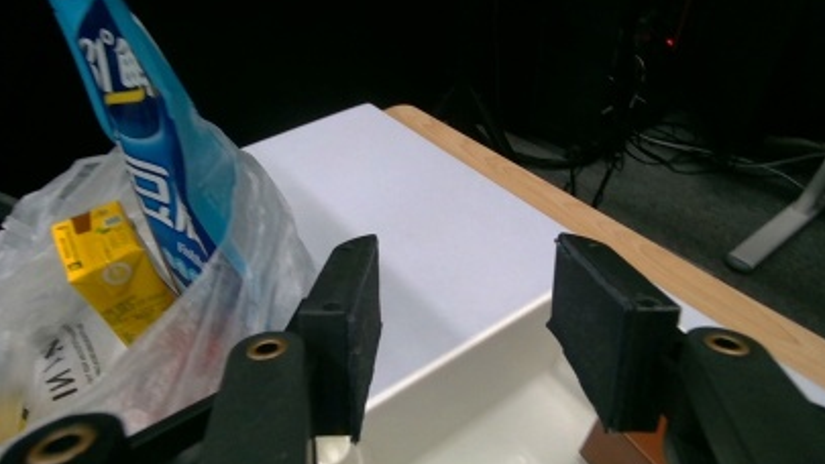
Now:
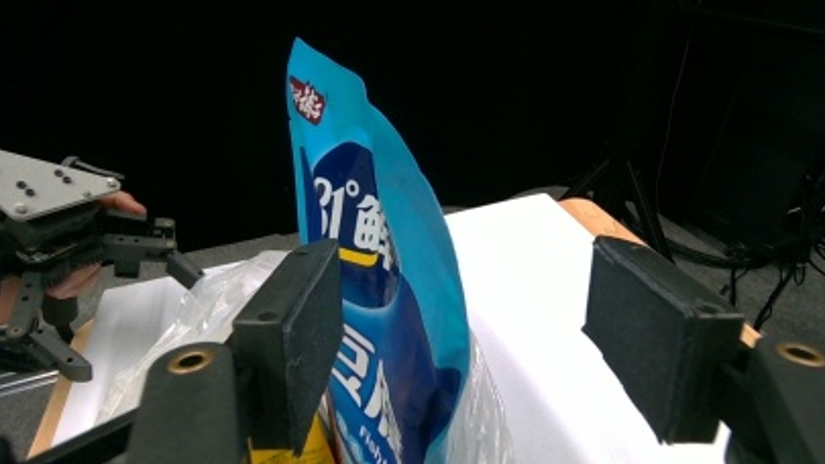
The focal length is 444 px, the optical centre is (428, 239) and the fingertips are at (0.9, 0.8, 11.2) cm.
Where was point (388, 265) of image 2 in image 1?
[151, 93]
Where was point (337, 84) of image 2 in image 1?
out of view
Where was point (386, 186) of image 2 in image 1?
[128, 27]
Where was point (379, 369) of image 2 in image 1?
[175, 190]
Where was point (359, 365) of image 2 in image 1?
[162, 193]
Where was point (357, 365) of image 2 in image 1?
[161, 194]
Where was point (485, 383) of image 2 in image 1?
[268, 186]
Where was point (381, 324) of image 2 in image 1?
[163, 144]
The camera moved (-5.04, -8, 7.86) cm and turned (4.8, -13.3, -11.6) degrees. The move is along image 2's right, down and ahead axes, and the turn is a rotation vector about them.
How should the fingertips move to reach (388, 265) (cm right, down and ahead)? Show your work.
Same point in image 1: (151, 93)
Lens distortion: small
With the camera's turn undone = (151, 93) rotated by (-4.8, 13.3, 11.6) degrees = (308, 109)
Disparity in y = 109 - 265 = -156 px
Pixels from centre = 109 - 239 = -130 px
Depth = (focal length * move down - pixels from centre * move ahead) / disparity = (444 * (-8) - (-130) * 7.86) / (-156) = (-3552 - (-1021.8)) / (-156) = -2530.2 / (-156) = 16.2 cm
Right of the camera = (x - centre x) * depth / focal length = (388 - 428) * 16.2 / 444 = -1.5 cm
Down from the camera = (y - centre y) * depth / focal length = (265 - 239) * 16.2 / 444 = 0.9 cm
From the fingertips = (right, down, depth) - fingertips = (-1.5, 0.9, 16.2) - (0.9, 0.8, 11.2) = (-2.4, 0.1, 5.0) cm
Between the fingers? no
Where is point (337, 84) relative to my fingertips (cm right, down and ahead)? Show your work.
Same point in image 1: out of view, so can't triangulate
Depth ~ 15.5 cm
Right of the camera = (x - centre x) * depth / focal length = (337 - 428) * 15.5 / 444 = -3.2 cm
Down from the camera = (y - centre y) * depth / focal length = (84 - 239) * 15.5 / 444 = -5.4 cm
From the fingertips = (right, down, depth) - fingertips = (-3.2, -5.4, 15.5) - (0.9, 0.8, 11.2) = (-4.1, -6.2, 4.3) cm
Between the fingers? no
